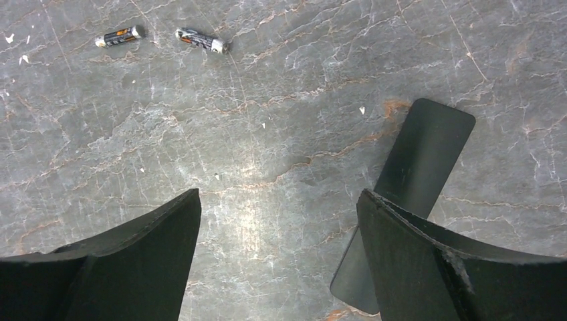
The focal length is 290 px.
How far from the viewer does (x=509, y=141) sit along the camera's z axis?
181 mm

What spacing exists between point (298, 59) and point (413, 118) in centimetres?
8.9

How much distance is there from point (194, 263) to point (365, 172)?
0.163 m

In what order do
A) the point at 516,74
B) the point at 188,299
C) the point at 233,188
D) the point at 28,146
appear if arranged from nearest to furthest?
the point at 516,74 → the point at 233,188 → the point at 188,299 → the point at 28,146

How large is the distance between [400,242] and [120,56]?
259 mm

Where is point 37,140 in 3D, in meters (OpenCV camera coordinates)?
(-0.237, -0.021, 0.278)

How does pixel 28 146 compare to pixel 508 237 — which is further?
pixel 28 146

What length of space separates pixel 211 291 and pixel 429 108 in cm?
22.2

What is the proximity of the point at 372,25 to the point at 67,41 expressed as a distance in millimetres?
261

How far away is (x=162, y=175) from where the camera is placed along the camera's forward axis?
0.247m

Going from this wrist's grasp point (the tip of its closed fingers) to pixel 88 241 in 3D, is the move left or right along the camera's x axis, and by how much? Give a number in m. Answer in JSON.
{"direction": "left", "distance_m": 0.054}

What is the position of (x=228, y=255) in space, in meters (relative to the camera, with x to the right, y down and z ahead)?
(-0.045, 0.078, 0.239)

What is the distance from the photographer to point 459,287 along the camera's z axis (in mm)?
65

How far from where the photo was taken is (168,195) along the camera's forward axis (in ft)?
0.813

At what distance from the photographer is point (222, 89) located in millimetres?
225

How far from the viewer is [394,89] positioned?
0.194 meters

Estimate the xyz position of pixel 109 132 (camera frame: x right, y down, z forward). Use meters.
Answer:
(-0.153, -0.026, 0.256)

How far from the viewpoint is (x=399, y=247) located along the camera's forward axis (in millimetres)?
97

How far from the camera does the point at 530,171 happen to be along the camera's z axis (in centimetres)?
18.0

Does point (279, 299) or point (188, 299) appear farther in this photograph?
point (188, 299)

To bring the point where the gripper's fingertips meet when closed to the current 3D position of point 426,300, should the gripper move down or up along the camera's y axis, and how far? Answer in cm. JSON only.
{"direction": "down", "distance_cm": 2.2}

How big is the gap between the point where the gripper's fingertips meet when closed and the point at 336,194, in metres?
0.075

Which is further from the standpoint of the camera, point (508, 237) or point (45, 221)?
point (45, 221)

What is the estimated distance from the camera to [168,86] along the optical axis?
236 mm

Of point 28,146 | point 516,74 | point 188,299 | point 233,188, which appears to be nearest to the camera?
point 516,74

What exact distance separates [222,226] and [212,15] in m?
0.166

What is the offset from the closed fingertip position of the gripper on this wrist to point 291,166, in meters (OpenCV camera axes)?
(0.009, -0.013, 0.068)
